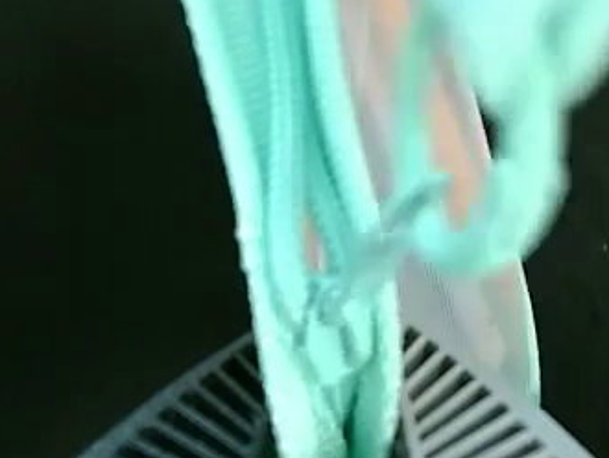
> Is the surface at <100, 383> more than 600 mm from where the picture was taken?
No
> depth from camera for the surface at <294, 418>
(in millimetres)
106 mm
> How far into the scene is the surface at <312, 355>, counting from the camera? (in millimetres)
107 mm
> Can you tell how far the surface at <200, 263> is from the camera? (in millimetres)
251 mm
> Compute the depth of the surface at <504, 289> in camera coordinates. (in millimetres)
224 mm
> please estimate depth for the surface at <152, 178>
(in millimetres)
257 mm
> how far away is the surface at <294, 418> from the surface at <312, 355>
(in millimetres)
8 mm
